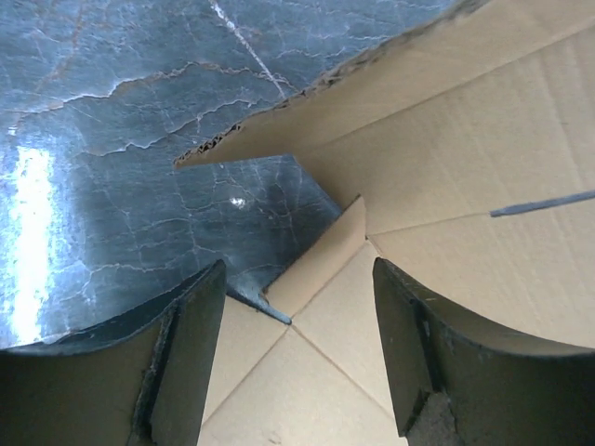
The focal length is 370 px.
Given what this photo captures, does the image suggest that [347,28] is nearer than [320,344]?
Yes

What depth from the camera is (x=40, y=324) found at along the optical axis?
5.34 inches

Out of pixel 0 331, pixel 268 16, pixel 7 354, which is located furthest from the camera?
pixel 268 16

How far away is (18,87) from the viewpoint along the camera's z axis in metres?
0.121

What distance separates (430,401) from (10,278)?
14.4 centimetres

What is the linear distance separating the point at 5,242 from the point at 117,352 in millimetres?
97

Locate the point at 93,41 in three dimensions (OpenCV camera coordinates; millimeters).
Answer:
(-75, -65, 128)

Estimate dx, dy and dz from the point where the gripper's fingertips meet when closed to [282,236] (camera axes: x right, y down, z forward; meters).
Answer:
(-0.008, -0.013, 0.025)

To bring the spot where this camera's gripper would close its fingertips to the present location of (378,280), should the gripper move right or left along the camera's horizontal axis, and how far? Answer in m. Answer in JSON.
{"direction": "right", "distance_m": 0.031}

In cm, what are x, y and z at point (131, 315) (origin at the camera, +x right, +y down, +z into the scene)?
(-4.3, 2.3, 9.1)

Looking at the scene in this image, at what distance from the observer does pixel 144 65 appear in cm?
13.7

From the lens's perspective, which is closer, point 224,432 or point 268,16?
point 268,16

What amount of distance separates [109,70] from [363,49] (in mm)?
114

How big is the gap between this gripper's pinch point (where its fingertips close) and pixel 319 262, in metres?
0.018

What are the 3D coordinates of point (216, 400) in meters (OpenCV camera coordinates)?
(-0.041, 0.084, 0.172)

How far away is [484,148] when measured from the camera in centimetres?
11.9

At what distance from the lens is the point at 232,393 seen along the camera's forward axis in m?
0.175

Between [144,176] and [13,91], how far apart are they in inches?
1.91

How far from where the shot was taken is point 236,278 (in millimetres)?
167

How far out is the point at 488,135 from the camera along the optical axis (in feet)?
0.374

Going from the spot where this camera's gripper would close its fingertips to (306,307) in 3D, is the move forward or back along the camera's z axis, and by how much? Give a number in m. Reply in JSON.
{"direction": "forward", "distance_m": 0.036}

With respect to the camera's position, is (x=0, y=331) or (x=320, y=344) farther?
(x=320, y=344)

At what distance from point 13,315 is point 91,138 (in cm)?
7.0

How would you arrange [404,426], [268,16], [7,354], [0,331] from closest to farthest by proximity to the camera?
1. [7,354]
2. [404,426]
3. [0,331]
4. [268,16]

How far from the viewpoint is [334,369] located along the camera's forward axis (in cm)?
19.9

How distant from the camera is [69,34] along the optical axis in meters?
0.125

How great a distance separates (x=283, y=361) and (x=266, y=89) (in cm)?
13.1
